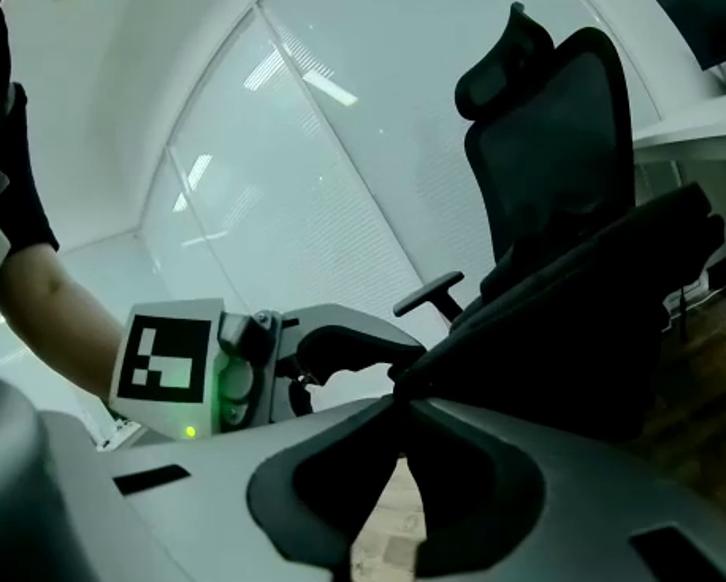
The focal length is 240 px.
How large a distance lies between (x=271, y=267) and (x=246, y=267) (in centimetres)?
23.1

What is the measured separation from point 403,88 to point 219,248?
4.759 ft

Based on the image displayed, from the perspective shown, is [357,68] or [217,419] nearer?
[217,419]

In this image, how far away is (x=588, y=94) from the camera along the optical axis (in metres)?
0.227

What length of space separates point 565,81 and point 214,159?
1.699m

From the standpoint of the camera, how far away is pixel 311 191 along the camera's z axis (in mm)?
1076

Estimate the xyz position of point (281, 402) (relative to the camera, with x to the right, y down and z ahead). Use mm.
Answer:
(-55, 73, 152)

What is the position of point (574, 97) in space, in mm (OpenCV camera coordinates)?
(382, -363, 259)

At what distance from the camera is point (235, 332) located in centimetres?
15.2

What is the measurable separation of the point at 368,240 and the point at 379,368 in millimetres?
730

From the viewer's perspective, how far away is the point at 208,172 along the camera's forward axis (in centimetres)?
133.5

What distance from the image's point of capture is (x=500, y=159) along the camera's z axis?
53.0 cm

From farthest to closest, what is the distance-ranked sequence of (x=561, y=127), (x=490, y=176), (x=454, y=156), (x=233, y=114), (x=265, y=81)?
1. (x=233, y=114)
2. (x=265, y=81)
3. (x=454, y=156)
4. (x=490, y=176)
5. (x=561, y=127)

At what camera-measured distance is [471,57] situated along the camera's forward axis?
1.916 feet

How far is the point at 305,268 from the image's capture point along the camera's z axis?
4.147 ft

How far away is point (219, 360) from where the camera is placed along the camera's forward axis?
0.499 ft

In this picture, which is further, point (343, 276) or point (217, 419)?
point (343, 276)

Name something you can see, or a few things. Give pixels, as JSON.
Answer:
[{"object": "black bag", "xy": [573, 322]}]
